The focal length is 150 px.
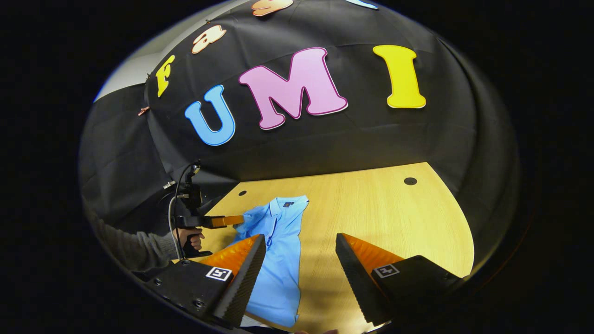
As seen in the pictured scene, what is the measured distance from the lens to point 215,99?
0.53 meters

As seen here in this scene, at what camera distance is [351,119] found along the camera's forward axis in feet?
1.60

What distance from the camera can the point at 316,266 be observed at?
0.28m

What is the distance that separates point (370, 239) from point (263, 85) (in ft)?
2.18

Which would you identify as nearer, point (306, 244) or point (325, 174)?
point (306, 244)

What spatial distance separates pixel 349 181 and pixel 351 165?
9.1 centimetres

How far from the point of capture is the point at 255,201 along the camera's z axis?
66.2cm

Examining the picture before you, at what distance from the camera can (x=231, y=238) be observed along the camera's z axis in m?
0.45

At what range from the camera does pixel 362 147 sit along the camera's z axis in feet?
1.80

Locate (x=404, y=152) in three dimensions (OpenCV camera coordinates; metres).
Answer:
(0.446, -0.087, 0.499)

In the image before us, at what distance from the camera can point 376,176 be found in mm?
542

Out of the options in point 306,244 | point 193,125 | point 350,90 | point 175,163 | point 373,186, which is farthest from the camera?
point 175,163

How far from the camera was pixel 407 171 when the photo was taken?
19.12 inches

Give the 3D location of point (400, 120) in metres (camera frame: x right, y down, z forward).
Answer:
(0.380, -0.214, 0.426)

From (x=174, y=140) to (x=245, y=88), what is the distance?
660 mm

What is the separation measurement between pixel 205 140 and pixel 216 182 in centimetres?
34.9

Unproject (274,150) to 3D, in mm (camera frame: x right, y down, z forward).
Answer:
(-102, -109, 658)

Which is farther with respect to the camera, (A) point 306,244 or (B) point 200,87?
(B) point 200,87

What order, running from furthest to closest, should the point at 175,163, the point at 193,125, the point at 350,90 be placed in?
1. the point at 175,163
2. the point at 193,125
3. the point at 350,90

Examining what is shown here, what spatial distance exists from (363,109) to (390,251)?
49.9 cm

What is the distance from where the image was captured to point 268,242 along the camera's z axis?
381 millimetres

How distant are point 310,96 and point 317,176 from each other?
0.41 m

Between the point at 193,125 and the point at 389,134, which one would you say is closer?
the point at 389,134
